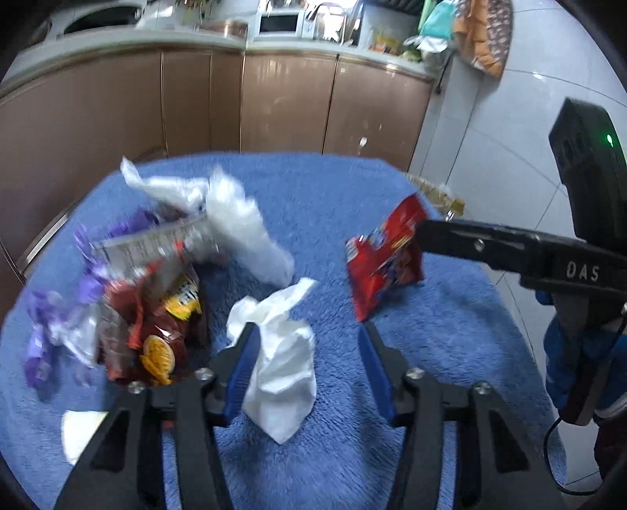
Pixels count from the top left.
Q: I want the depth gap: how far behind the spot at [128, 330] is the spot at [238, 113], in centimetres? Digits only.
A: 89.4
Q: Find the blue cloth. Give the pixel, then the depth in centimetres. Answer none if you can't see it.
A: [314, 188], 33.7 cm
Q: camera distance: the spot at [322, 357] less than the spot at [397, 145]? (yes/no)
A: Yes
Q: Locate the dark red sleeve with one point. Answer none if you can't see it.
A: none
